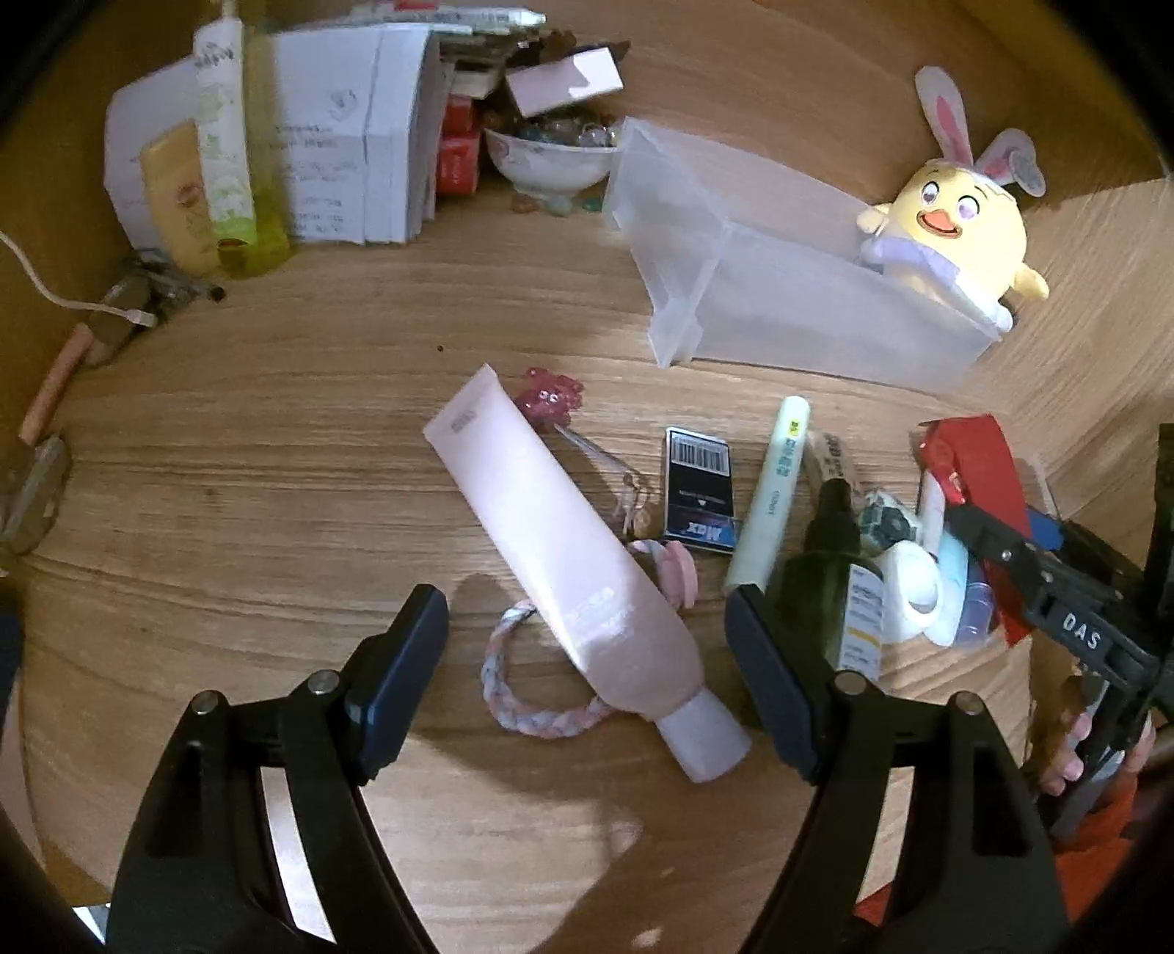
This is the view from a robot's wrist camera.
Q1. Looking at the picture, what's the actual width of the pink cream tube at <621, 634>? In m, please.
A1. 0.030 m

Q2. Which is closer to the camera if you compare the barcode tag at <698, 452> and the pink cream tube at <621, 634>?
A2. the pink cream tube

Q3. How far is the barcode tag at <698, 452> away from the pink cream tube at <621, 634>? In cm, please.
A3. 8.2 cm

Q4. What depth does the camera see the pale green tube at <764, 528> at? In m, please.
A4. 0.149 m

